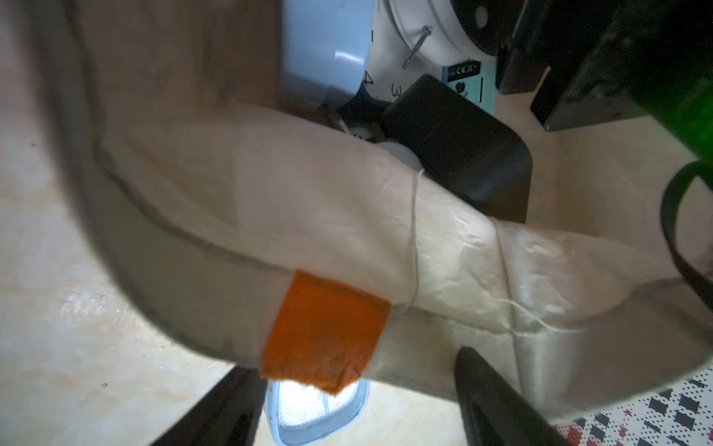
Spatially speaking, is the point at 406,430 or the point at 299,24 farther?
the point at 406,430

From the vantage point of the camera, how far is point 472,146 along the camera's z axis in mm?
134

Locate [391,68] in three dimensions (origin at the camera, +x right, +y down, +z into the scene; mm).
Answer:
(25, -116, 205)

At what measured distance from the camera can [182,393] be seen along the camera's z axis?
19.3 cm

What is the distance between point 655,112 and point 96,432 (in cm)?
33.9

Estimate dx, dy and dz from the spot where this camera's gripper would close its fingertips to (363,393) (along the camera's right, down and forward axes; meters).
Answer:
(0.003, 0.103, 0.141)

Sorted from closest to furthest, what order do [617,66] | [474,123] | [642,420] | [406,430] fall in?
[617,66], [474,123], [406,430], [642,420]

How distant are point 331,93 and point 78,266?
18.3 cm

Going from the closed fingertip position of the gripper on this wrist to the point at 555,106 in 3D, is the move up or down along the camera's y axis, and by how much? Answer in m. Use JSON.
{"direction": "up", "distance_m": 0.092}

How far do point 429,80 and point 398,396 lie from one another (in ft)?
1.068

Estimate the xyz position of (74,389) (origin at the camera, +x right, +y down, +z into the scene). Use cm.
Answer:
(-18.5, 10.2, 16.2)

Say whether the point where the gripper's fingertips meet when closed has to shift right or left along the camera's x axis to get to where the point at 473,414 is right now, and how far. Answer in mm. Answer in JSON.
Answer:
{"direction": "right", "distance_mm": 37}

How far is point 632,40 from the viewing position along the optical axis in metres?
0.079

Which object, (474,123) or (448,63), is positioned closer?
(474,123)

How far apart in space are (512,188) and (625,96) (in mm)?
52

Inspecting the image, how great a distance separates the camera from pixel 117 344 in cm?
16.9

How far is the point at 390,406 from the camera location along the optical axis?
0.308 m

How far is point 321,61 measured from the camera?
11.3cm

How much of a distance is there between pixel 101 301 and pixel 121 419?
83 mm

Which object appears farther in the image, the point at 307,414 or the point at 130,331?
the point at 307,414

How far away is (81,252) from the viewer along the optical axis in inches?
6.06

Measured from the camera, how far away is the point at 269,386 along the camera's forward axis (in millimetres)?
194

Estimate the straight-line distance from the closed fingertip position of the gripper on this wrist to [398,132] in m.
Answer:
0.125

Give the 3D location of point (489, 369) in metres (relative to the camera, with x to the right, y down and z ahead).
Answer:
(0.041, 0.045, 0.080)

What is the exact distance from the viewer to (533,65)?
10.9cm

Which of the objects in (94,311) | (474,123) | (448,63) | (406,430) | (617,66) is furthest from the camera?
(406,430)

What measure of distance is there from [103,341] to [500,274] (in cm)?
24.3
